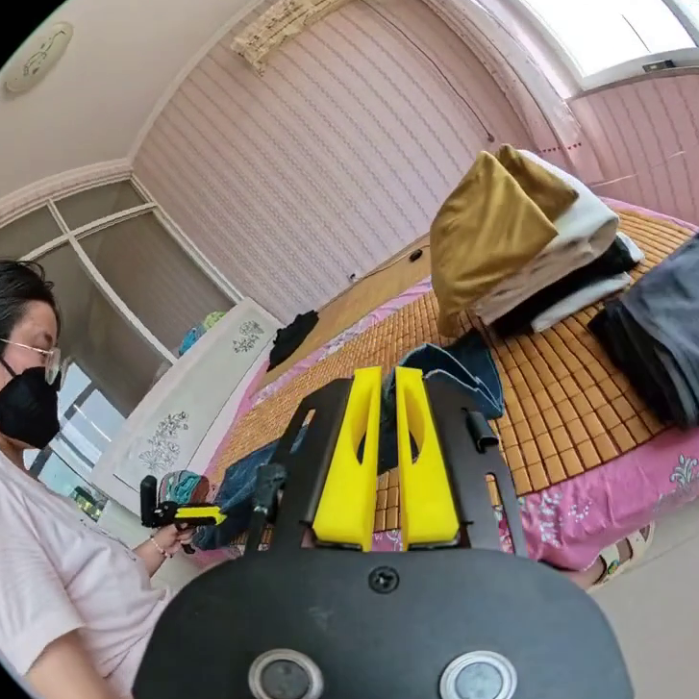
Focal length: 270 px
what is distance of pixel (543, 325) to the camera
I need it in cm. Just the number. 41
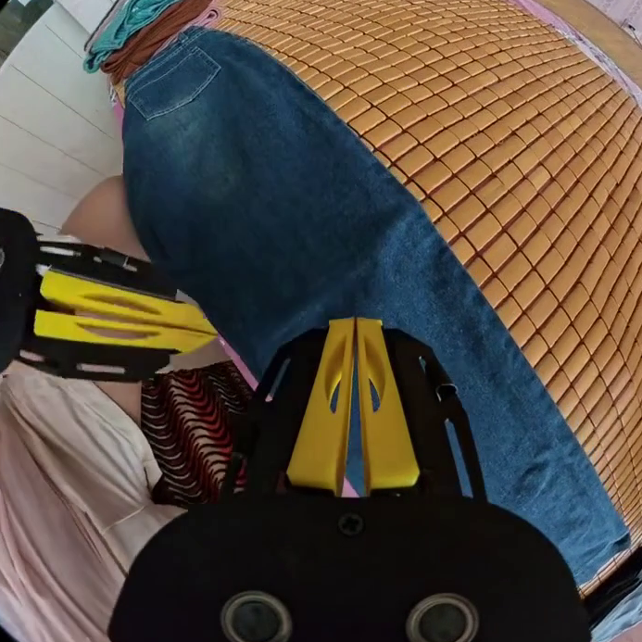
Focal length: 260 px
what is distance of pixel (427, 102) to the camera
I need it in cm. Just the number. 18
